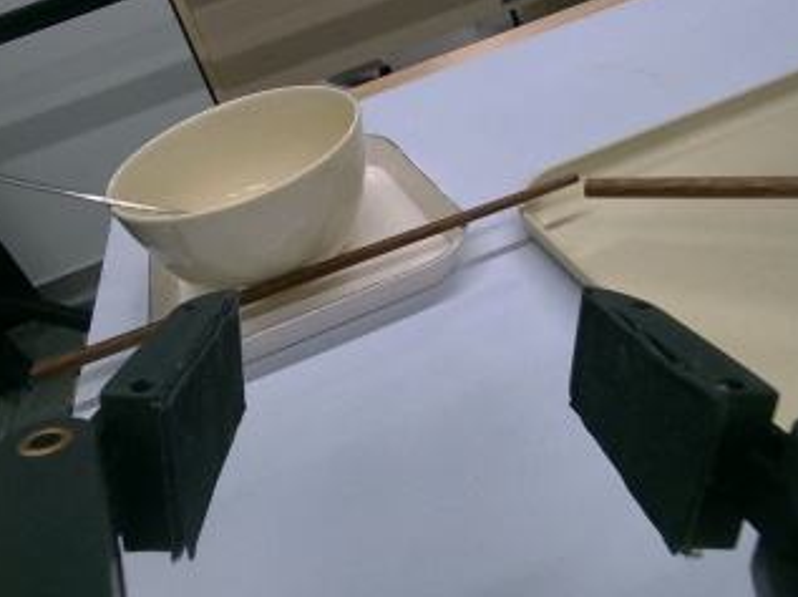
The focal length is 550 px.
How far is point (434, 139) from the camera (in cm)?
35.2
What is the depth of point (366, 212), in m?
0.297
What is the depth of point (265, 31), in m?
1.330
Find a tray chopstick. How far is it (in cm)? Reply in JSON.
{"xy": [64, 363], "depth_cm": 23.1}
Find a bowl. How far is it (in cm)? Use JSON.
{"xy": [252, 164], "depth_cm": 29.9}
